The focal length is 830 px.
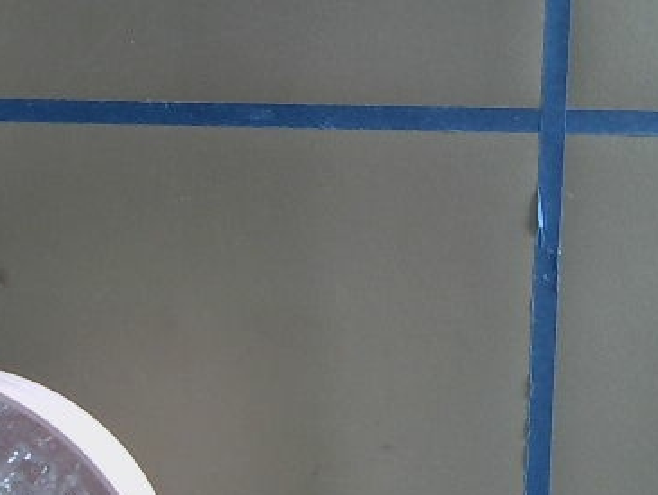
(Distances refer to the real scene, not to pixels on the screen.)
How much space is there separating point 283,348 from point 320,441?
0.043 meters

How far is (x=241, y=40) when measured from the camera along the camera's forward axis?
0.351 m

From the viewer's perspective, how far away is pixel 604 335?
0.349 m

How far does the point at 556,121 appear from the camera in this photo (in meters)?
0.345

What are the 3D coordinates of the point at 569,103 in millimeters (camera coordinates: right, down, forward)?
(99, -60, 345)

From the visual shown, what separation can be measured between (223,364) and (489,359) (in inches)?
4.45

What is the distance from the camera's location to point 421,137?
349 millimetres

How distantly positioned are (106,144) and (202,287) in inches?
2.91

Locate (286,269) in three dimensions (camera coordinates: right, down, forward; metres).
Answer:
(-0.018, 0.009, 0.355)

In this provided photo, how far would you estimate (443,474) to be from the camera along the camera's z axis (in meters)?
0.356

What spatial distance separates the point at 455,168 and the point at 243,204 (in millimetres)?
91

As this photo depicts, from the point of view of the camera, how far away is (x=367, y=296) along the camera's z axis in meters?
0.354

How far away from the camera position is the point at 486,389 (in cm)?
35.3

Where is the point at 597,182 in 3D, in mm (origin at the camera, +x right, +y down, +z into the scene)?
(111, -27, 346)

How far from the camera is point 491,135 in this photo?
34.7 centimetres

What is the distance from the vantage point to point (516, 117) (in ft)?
1.136

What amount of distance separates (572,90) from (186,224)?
6.75 inches

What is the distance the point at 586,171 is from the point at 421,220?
71 millimetres
